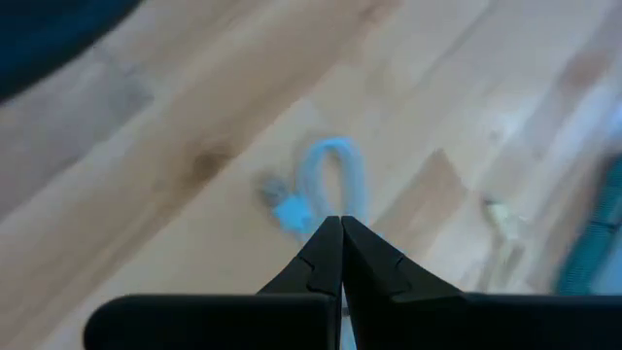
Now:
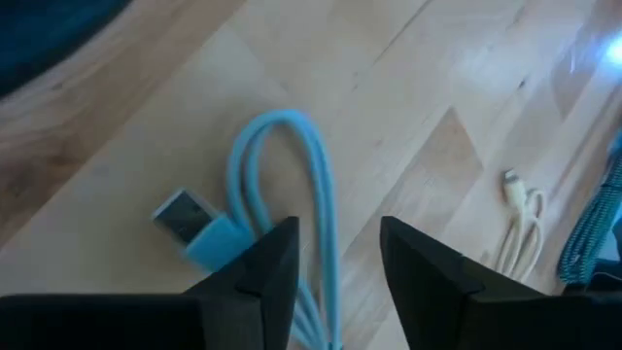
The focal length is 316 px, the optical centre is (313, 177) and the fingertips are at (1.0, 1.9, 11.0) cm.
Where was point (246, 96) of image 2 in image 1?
[316, 131]
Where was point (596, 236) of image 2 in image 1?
[584, 266]
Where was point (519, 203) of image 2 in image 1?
[501, 223]
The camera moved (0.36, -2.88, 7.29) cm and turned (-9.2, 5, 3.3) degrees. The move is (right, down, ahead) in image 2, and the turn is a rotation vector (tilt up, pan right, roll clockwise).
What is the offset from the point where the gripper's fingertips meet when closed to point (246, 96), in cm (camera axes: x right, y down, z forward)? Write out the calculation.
In image 1: (316, 131)
Lens distortion: small
Without the rotation = (316, 131) rotated by (9.2, -5, -3.3) degrees = (284, 78)
Shift in x = 284 - 246 = 38 px
Pixels from centre = 284 - 313 = -29 px
Depth = (focal length * move right - pixels from centre * move ahead) / shift = (316 * 0.36 - (-29) * 7.29) / 38 = (113.76 - (-211.41)) / 38 = 325.17 / 38 = 8.6 cm
Right of the camera = (x - centre x) * depth / focal length = (246 - 313) * 8.6 / 316 = -1.8 cm
Down from the camera = (y - centre y) * depth / focal length = (96 - 177) * 8.6 / 316 = -2.2 cm
Offset = (right, down, depth) - fingertips = (-1.8, -2.2, 8.6) - (1.0, 1.9, 11.0) = (-2.8, -4.1, -2.4) cm
If I closed now, would that point be between the fingertips? no
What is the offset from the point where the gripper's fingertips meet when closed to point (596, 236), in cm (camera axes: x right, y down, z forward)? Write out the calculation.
In image 1: (584, 266)
Lens distortion: small
Without the rotation = (584, 266) rotated by (9.2, -5, -3.3) degrees = (536, 196)
Shift in x = 536 - 596 = -60 px
Pixels from centre = 536 - 313 = 223 px
Depth = (focal length * move right - pixels from centre * move ahead) / shift = (316 * 0.36 - 223 * 7.29) / (-60) = (113.76 - 1625.67) / (-60) = -1511.91 / (-60) = 25.2 cm
Right of the camera ~ 22.9 cm
Down from the camera ~ 4.8 cm
Offset = (right, down, depth) - fingertips = (22.9, 4.8, 25.2) - (1.0, 1.9, 11.0) = (21.9, 2.9, 14.2) cm
If I closed now, would that point be between the fingertips? no
